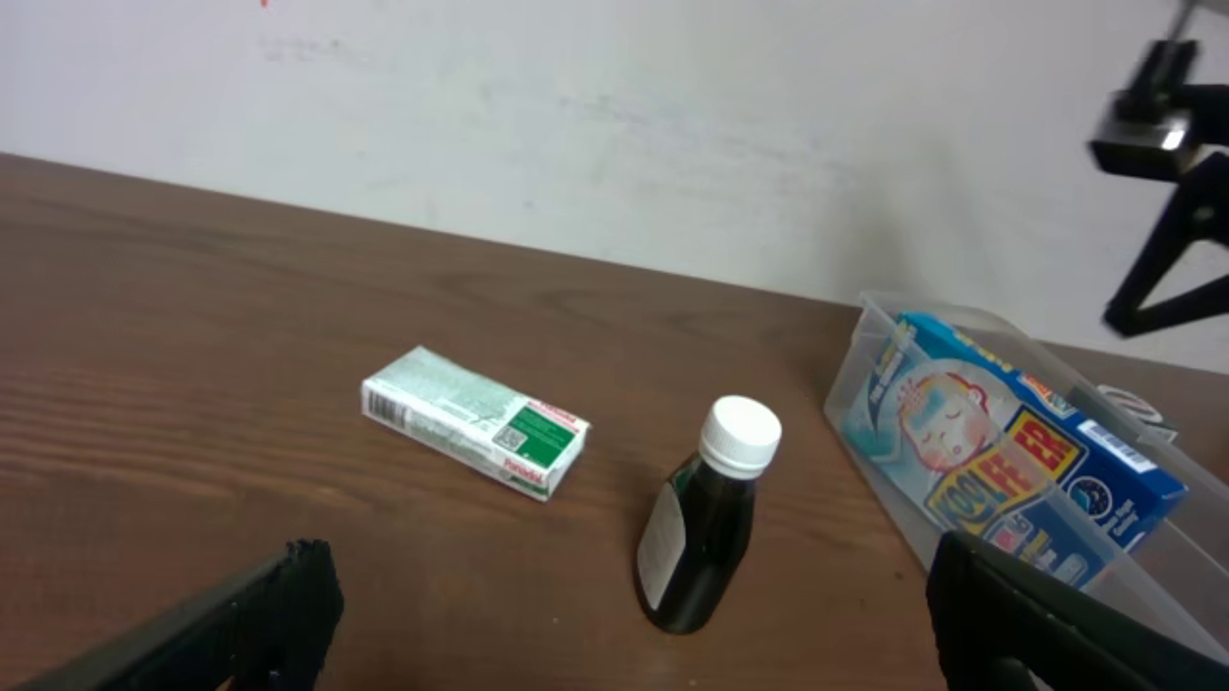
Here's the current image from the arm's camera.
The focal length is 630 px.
the box seen at column 509, row 434 measured length:
12.2 cm
more distant: the bottle or the box seen at column 509, row 434:
the box
width of the white cap:
2.8 cm
object width the box seen at column 509, row 434:
4.9 cm
measured distance the white cap seen at column 740, row 434 to the box seen at column 509, row 434:
14.0 cm
